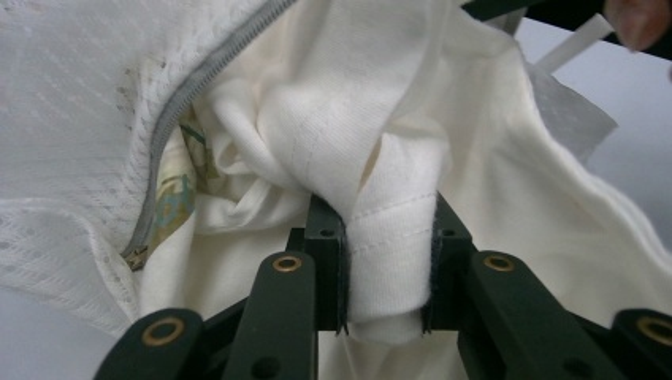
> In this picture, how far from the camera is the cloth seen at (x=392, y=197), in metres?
Roughly 0.079 m
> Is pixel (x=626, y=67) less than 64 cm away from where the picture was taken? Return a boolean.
True
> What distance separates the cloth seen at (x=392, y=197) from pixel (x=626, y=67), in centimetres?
Roughly 29.7 cm
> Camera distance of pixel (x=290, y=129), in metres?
Roughly 0.088 m
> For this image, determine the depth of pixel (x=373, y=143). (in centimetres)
Roughly 8.0 cm
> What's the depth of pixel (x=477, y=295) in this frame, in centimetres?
Roughly 6.5 cm
